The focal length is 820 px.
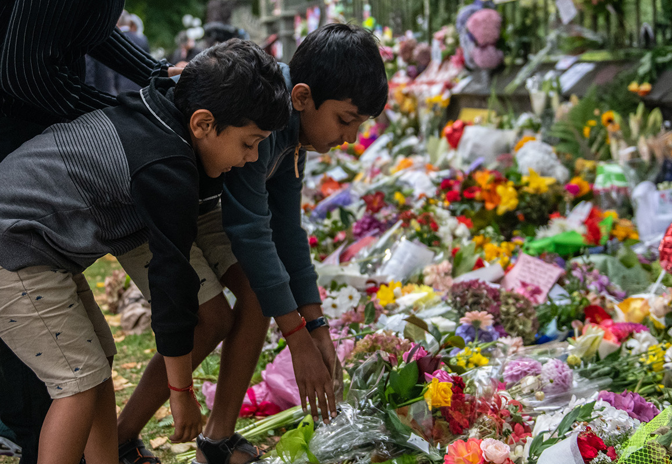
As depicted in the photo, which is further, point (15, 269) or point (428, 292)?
point (428, 292)

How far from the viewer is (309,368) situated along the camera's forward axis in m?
2.02

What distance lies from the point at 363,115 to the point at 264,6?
9.79 meters

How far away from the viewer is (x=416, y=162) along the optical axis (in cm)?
515

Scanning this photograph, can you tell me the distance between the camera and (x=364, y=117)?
212 cm

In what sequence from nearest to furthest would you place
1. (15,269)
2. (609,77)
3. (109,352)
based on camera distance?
(15,269) → (109,352) → (609,77)

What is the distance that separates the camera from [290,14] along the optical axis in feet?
33.5

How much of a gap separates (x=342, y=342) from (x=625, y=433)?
0.96 metres

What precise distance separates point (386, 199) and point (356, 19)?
6377 mm

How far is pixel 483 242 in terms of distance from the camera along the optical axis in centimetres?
351

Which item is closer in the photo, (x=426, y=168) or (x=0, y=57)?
(x=0, y=57)

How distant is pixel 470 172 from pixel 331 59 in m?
2.47

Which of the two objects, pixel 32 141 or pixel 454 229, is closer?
pixel 32 141

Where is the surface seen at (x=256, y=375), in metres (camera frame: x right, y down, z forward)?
(-0.29, 0.51, 2.99)

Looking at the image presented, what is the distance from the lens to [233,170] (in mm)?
1978

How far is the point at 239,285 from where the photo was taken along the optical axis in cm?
220

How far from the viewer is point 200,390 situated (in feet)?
9.50

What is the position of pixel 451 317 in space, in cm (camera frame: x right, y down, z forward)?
(39, 28, 281)

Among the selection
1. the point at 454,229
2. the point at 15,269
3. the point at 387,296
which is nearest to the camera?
the point at 15,269

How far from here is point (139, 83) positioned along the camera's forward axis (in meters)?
2.20

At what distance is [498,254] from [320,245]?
1.05 m

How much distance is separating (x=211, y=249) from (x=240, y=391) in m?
0.41

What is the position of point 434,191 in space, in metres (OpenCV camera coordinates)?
(0.52, -0.22, 4.43)
